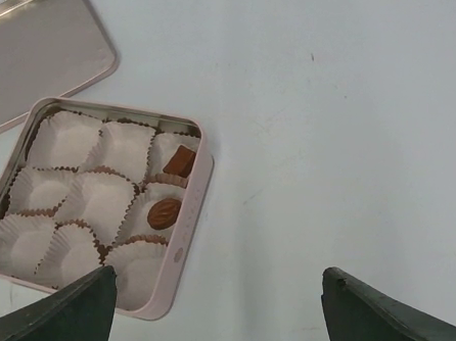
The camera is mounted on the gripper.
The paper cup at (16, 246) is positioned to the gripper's left.
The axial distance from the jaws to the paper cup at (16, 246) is 15.4cm.
